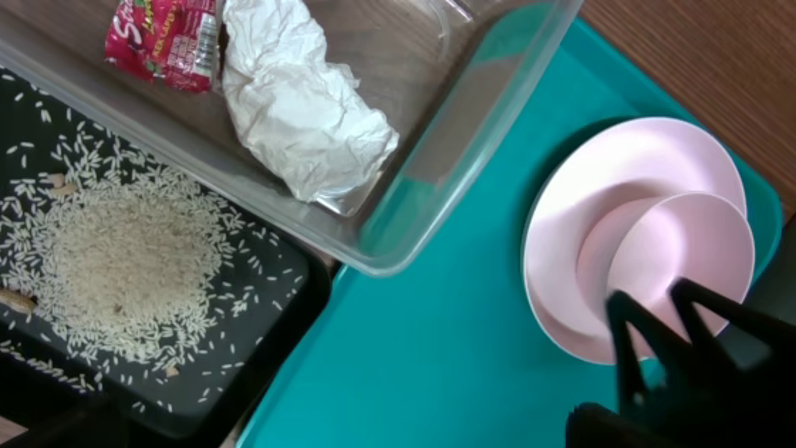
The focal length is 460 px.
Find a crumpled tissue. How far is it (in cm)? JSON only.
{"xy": [297, 100], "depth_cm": 24.8}
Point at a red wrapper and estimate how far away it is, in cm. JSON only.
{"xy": [164, 36], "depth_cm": 25.8}
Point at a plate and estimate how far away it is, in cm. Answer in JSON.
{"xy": [560, 286], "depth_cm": 35.1}
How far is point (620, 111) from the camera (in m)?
0.34
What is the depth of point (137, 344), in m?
0.31
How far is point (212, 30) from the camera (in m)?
0.26
